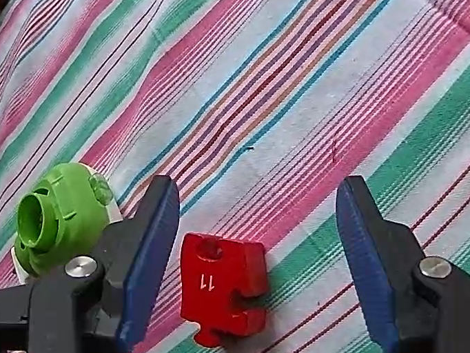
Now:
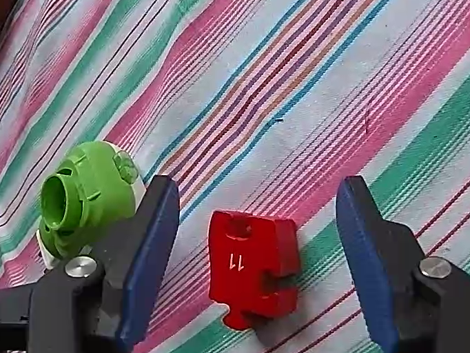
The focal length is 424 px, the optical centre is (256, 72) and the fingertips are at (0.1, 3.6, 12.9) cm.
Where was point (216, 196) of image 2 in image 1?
[188, 218]
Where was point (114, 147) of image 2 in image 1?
[90, 169]
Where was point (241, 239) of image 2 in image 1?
[211, 260]
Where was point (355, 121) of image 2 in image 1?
[323, 150]
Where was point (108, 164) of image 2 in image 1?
[84, 185]
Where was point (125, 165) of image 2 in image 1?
[100, 187]
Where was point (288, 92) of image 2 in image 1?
[259, 122]
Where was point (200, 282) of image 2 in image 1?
[174, 299]
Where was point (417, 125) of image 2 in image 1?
[381, 155]
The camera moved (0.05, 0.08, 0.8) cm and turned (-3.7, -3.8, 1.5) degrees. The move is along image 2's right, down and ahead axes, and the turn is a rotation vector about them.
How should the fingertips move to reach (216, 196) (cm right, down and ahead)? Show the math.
Match in image 1: (188, 218)
Lens distortion: small
With the camera's turn undone = (188, 218) rotated by (3.7, 3.8, -1.5) degrees = (221, 188)
Parallax in y = 188 - 196 = -8 px, too small to triangulate
Depth ≈ 17.6 cm
Right of the camera ≈ -1.7 cm
Down from the camera ≈ 5.3 cm
Offset = (right, down, depth) - fingertips = (-1.7, 5.3, 17.6) - (0.1, 3.6, 12.9) = (-1.8, 1.7, 4.7) cm
Between the fingers? no
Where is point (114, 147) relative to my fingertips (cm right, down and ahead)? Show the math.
Match in image 1: (90, 169)
Lens distortion: too large to triangulate
Depth ≈ 19.4 cm
Right of the camera ≈ -6.8 cm
Down from the camera ≈ 3.6 cm
Offset = (right, down, depth) - fingertips = (-6.8, 3.6, 19.4) - (0.1, 3.6, 12.9) = (-6.9, 0.0, 6.5) cm
Between the fingers? no
